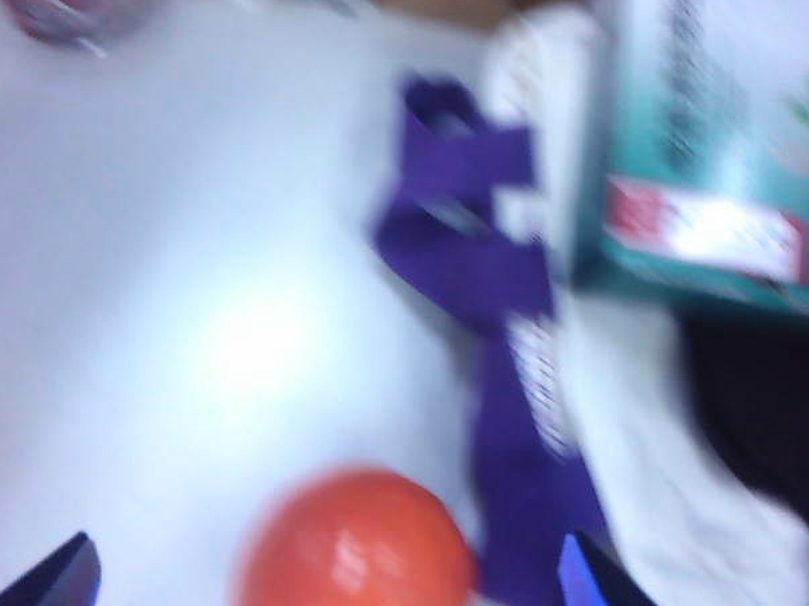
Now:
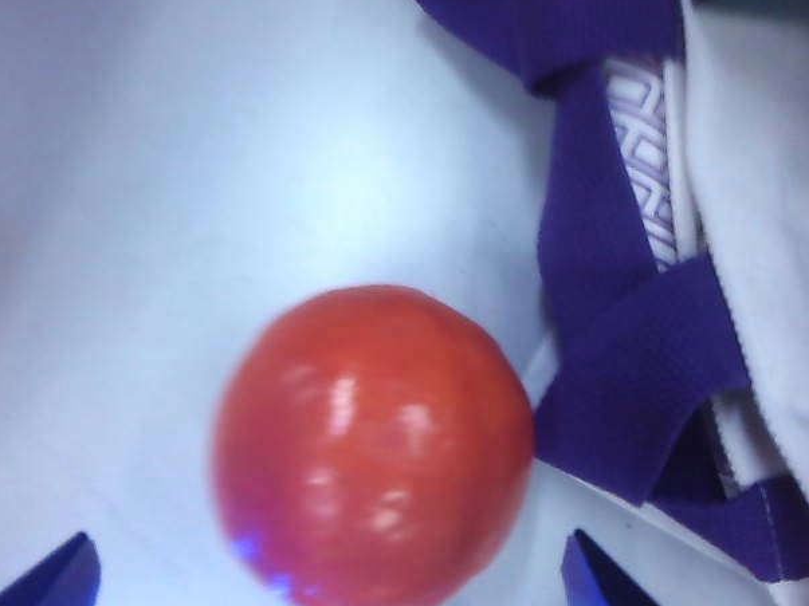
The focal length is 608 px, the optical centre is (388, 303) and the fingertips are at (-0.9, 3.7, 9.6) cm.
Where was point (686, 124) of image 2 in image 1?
[567, 364]
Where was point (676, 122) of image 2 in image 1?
[562, 365]
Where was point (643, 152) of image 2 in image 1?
[541, 380]
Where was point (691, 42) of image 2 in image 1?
[568, 313]
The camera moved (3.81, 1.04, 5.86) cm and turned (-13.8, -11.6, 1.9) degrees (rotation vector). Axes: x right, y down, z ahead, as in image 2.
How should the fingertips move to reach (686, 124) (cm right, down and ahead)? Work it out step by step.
Match in image 1: (567, 364)
Lens distortion: small
With the camera's turn undone = (567, 364) rotated by (13.8, 11.6, -1.9) degrees = (713, 206)
Shift in y = 206 - 124 = 82 px
Pixels from centre = 206 - 303 = -97 px
Depth = (focal length * move down - pixels from centre * move ahead) / shift = (608 * 1.04 - (-97) * 5.86) / 82 = (632.32 - (-568.42)) / 82 = 1200.74 / 82 = 14.6 cm
Right of the camera = (x - centre x) * depth / focal length = (686 - 388) * 14.6 / 608 = 7.2 cm
Down from the camera = (y - centre y) * depth / focal length = (124 - 303) * 14.6 / 608 = -4.3 cm
From the fingertips = (right, down, depth) - fingertips = (7.2, -4.3, 14.6) - (-0.9, 3.7, 9.6) = (8.1, -8.0, 5.0) cm
Between the fingers? no
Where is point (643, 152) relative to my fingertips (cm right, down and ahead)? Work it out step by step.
Match in image 1: (541, 380)
Lens distortion: small
With the camera's turn undone = (541, 380) rotated by (13.8, 11.6, -1.9) degrees = (682, 225)
Shift in y = 225 - 152 = 73 px
Pixels from centre = 225 - 303 = -78 px
Depth = (focal length * move down - pixels from centre * move ahead) / shift = (608 * 1.04 - (-78) * 5.86) / 73 = (632.32 - (-457.08)) / 73 = 1089.4 / 73 = 14.9 cm
Right of the camera = (x - centre x) * depth / focal length = (643 - 388) * 14.9 / 608 = 6.2 cm
Down from the camera = (y - centre y) * depth / focal length = (152 - 303) * 14.9 / 608 = -3.7 cm
From the fingertips = (right, down, depth) - fingertips = (6.2, -3.7, 14.9) - (-0.9, 3.7, 9.6) = (7.1, -7.4, 5.3) cm
Between the fingers? no
